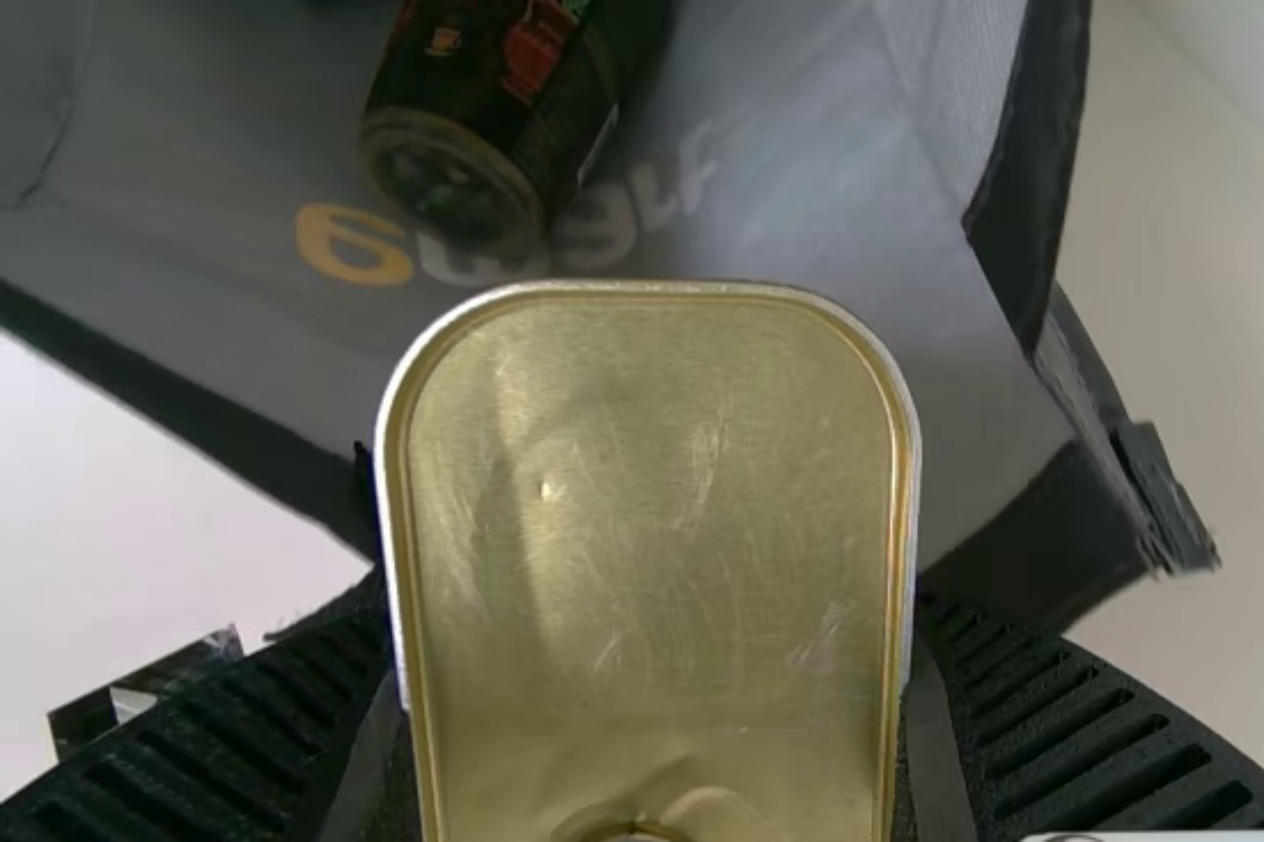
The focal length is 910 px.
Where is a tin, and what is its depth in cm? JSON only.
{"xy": [654, 643], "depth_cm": 9.6}
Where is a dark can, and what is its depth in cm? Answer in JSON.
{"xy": [494, 129], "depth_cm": 26.4}
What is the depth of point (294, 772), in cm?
8.2
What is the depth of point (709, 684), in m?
0.097
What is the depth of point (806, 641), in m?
0.097
